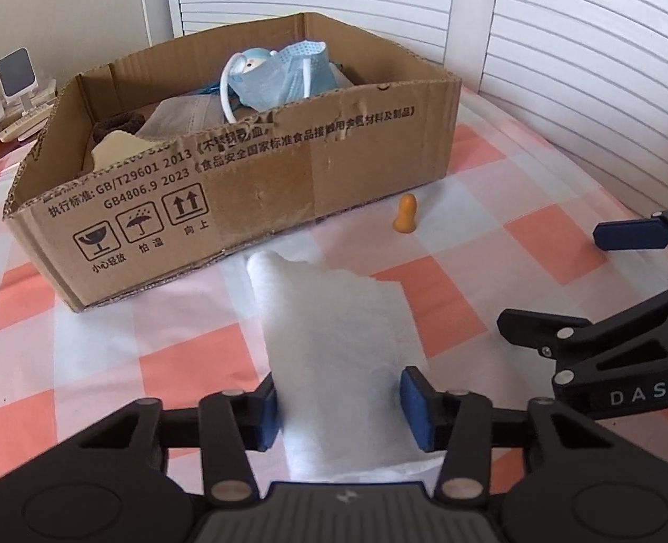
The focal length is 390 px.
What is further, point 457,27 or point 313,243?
point 457,27

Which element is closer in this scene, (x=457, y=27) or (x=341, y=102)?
(x=341, y=102)

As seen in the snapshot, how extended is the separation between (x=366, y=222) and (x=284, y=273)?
0.09 meters

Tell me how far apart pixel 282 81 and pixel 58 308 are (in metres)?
0.18

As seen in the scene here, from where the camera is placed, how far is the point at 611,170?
13.42 inches

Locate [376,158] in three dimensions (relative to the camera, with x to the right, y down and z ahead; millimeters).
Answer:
(23, -63, 212)

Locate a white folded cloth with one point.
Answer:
[330,329]

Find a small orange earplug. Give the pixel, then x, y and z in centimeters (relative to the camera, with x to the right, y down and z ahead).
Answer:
[405, 214], at (4.1, -3.3, 22.0)

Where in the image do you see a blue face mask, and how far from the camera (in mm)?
[288,76], 186 mm

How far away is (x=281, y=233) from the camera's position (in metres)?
0.22

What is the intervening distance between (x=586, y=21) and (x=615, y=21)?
0.104 feet

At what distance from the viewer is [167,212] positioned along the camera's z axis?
17.6 centimetres

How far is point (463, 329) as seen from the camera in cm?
18.3

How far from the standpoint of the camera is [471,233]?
0.23 metres

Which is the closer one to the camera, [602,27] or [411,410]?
[411,410]

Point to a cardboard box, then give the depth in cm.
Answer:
(256, 201), 19.8 cm

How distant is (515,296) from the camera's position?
19.3cm

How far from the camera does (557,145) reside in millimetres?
376

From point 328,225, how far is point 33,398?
199 mm

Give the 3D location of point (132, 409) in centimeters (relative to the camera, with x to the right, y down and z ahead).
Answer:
(-5.0, 3.4, 8.4)

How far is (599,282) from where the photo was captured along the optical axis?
7.70 inches
